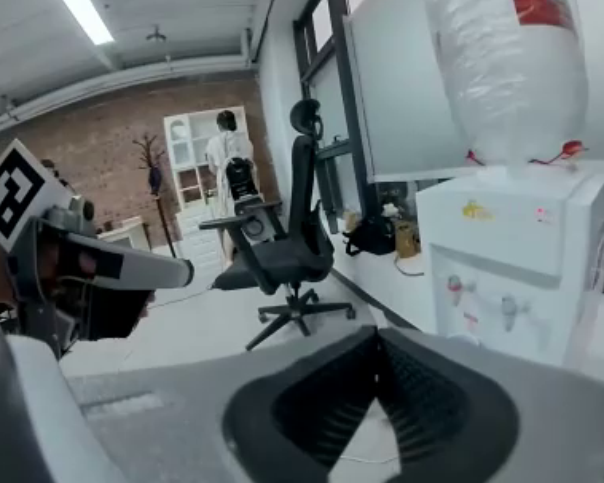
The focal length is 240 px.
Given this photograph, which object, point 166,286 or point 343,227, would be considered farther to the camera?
point 343,227

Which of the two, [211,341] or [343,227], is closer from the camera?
[211,341]

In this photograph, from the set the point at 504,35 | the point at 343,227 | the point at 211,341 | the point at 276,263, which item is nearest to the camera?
the point at 504,35

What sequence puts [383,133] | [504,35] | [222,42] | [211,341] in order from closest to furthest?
[504,35], [383,133], [211,341], [222,42]

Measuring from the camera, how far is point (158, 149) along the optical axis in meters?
2.889

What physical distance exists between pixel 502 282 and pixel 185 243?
2.992 m

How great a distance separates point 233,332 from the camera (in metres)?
1.669

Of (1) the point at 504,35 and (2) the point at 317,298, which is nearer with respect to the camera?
(1) the point at 504,35

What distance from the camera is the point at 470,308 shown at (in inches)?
15.44

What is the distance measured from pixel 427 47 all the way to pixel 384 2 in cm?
49.5

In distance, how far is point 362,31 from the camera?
123.1 centimetres

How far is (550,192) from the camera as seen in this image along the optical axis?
0.598 ft

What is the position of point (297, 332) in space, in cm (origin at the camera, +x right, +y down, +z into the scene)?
(-4.3, 55.8, 149.4)

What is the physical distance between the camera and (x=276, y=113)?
2.485 metres

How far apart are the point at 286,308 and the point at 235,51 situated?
342.1 cm

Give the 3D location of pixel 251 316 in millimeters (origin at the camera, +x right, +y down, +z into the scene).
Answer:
(-383, 546, 1815)

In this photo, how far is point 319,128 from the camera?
1.157 meters

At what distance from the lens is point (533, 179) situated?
224mm

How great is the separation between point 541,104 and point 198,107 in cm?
355.6

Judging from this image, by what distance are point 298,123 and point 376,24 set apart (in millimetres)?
900

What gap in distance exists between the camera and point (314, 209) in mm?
1241

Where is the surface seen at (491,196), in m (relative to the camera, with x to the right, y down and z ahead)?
(0.252, -0.056, 0.254)

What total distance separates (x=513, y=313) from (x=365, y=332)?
1.041ft
